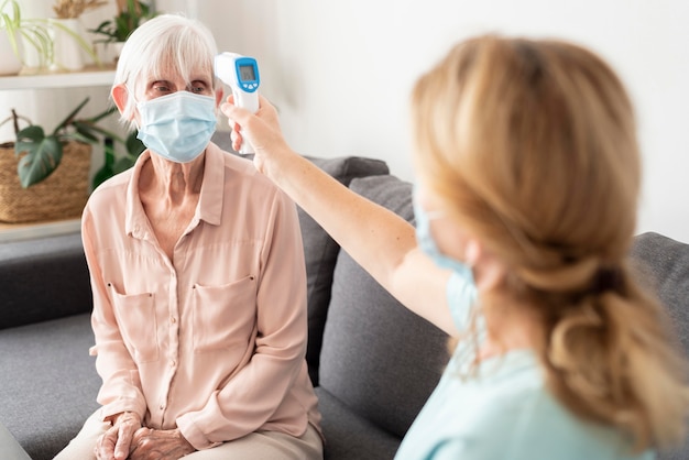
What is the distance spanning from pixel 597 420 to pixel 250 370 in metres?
0.96

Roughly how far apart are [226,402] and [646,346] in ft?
3.32

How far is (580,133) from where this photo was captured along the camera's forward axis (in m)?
0.80

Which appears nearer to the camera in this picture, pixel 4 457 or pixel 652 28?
pixel 4 457

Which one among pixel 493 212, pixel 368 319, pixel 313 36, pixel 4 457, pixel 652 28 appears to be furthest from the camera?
pixel 313 36

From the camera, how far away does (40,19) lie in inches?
121

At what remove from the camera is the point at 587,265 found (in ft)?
2.73

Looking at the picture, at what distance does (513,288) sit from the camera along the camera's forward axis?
2.87ft

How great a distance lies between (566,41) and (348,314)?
4.04 ft

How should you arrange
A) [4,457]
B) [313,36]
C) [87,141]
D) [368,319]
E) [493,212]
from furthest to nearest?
1. [87,141]
2. [313,36]
3. [368,319]
4. [4,457]
5. [493,212]

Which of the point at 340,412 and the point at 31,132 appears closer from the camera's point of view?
the point at 340,412

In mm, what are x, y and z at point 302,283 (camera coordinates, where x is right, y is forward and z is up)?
(-86, 1753, -109)

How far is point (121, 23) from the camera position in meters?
3.16

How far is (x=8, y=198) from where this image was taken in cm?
310

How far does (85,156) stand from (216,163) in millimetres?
1607

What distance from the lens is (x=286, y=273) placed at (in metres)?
1.73

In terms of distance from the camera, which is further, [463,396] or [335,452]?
[335,452]

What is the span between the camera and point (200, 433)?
1.65 metres

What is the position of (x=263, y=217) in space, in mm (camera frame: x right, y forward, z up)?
(-164, 1742, 26)

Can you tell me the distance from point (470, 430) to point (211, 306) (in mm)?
942

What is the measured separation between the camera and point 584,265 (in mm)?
832

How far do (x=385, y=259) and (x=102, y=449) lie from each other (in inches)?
27.5

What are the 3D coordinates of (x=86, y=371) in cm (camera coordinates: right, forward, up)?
(-70, 232, -38)
